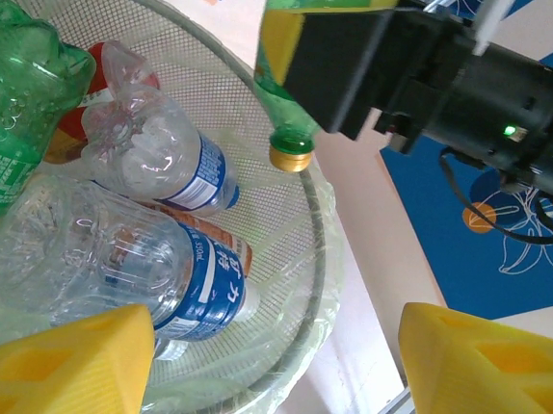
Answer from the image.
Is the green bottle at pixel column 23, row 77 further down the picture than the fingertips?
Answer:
No.
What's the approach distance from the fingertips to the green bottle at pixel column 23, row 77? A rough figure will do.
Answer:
Approx. 0.13 metres.
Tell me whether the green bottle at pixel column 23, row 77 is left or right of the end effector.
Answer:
Left.
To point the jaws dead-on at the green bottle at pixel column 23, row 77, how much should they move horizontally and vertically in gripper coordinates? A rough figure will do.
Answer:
Left: 0.13 metres, up: 0.04 metres.
